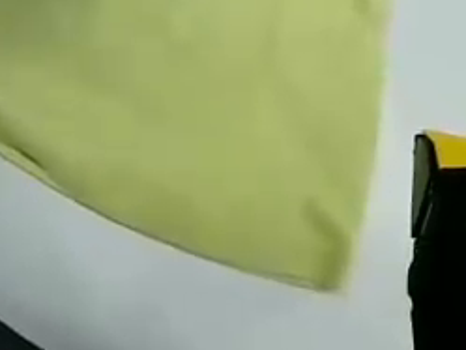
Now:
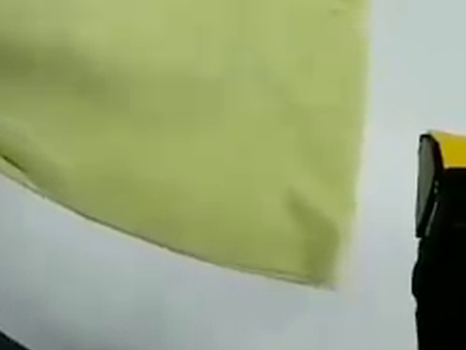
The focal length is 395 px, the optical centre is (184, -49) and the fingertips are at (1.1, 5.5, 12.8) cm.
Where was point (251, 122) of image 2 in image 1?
[268, 130]
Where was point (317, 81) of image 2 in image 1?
[333, 95]
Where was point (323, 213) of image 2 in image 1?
[332, 221]
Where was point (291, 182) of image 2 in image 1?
[302, 190]
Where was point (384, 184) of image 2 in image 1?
[391, 196]
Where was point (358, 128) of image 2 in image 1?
[372, 143]
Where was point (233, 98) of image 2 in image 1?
[248, 104]
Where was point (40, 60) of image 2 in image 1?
[56, 52]
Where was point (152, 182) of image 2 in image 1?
[165, 181]
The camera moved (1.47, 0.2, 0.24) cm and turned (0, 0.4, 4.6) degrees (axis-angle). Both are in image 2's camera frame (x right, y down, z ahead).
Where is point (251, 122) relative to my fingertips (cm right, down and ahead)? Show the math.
Same point in image 1: (268, 130)
Lens distortion: too large to triangulate
Depth by eye ≈ 17.5 cm
Right of the camera ≈ 3.2 cm
Down from the camera ≈ 8.2 cm
From the fingertips = (right, down, depth) − fingertips = (3.2, 8.2, 17.5) − (1.1, 5.5, 12.8) = (2.1, 2.7, 4.7) cm
Is that point where the fingertips would close? no
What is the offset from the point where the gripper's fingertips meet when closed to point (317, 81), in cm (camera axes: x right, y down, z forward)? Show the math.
Same point in image 1: (333, 95)
Lens distortion: too large to triangulate
Depth by eye ≈ 18.4 cm
Right of the camera ≈ 6.7 cm
Down from the camera ≈ 6.6 cm
From the fingertips = (right, down, depth) − fingertips = (6.7, 6.6, 18.4) − (1.1, 5.5, 12.8) = (5.6, 1.1, 5.6) cm
Is that point where the fingertips would close? no
